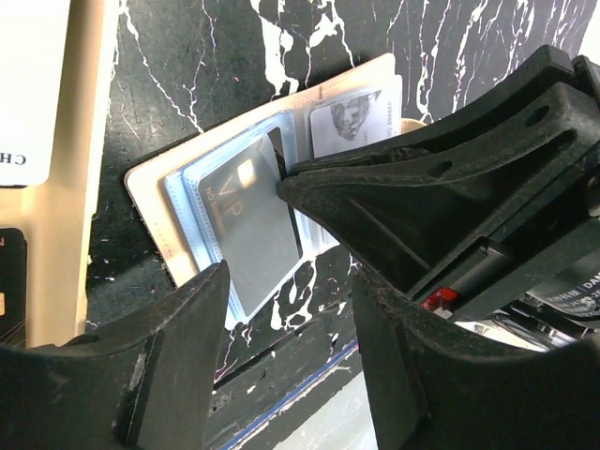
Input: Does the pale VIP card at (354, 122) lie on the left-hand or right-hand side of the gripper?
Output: Right.
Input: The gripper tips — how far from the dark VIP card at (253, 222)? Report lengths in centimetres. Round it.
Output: 4cm.
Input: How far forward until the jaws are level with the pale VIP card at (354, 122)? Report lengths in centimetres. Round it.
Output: 9cm.
